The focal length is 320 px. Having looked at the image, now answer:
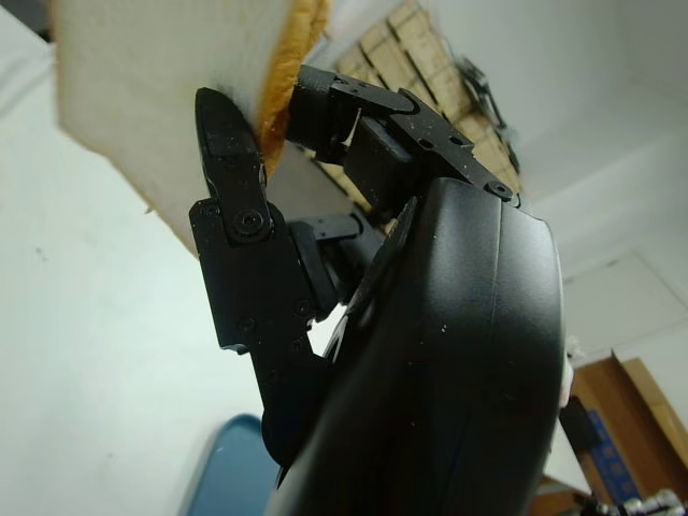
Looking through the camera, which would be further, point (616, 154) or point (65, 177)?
point (616, 154)

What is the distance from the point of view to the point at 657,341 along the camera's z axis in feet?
9.000

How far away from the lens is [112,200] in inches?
13.43

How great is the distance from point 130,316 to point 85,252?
0.234ft

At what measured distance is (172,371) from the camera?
0.982 feet

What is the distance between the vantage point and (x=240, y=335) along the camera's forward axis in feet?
0.226

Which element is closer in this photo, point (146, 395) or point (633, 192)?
point (146, 395)

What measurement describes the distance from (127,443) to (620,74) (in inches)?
150.73

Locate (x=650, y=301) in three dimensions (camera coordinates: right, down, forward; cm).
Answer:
(289.8, 43.7, 291.1)

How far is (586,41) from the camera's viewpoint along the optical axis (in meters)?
2.480

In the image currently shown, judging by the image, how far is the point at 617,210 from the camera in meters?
2.980

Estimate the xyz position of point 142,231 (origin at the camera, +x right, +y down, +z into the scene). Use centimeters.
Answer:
(-20.8, -2.4, 35.0)

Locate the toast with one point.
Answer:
(151,97)

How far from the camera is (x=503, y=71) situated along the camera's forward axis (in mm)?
2620

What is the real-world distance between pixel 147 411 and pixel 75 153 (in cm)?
26.9

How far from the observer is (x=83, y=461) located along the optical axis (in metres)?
0.222

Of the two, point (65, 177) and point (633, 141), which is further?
point (633, 141)

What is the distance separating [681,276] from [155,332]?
4.131m
